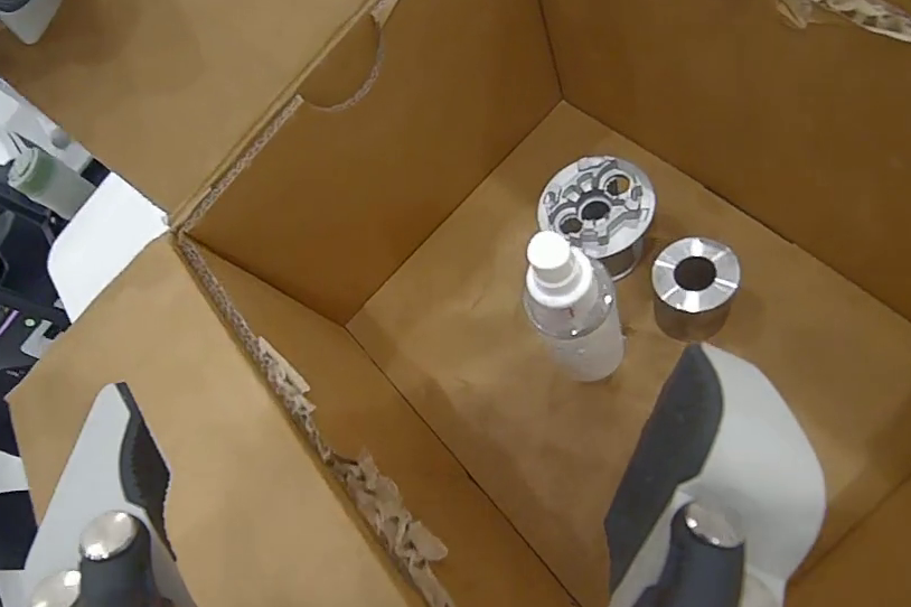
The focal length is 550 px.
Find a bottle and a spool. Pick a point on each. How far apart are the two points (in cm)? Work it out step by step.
Bottle: pixel (571, 306), depth ≈ 22.1 cm
Spool: pixel (695, 273), depth ≈ 27.7 cm
Gap across the image ≈ 8.4 cm
Depth gap = 27.7 − 22.1 = 5.6 cm
Straight-line distance = √(gap across the image² + depth gap²) = √(8.4² + 5.6²) = 10.1 cm
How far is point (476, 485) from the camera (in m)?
0.33
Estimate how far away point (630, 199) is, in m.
0.28
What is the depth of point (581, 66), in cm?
32.1
